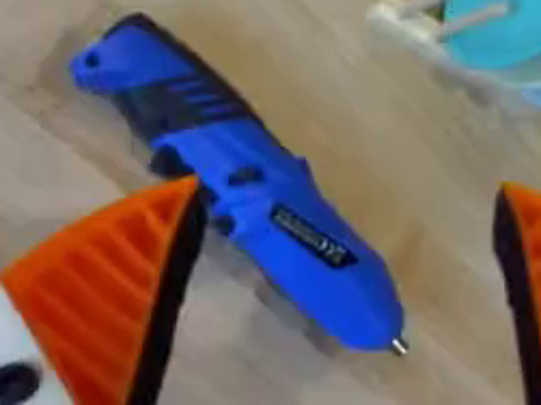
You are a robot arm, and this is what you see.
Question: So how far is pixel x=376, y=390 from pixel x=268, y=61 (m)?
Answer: 0.187 m.

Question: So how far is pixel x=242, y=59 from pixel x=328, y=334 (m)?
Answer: 0.152 m.

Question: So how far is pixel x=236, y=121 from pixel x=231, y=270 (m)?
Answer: 0.080 m.

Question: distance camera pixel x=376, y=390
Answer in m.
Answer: 0.429 m.

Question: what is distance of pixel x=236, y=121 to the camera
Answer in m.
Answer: 0.364 m.

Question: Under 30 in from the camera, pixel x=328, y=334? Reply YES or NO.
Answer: YES.

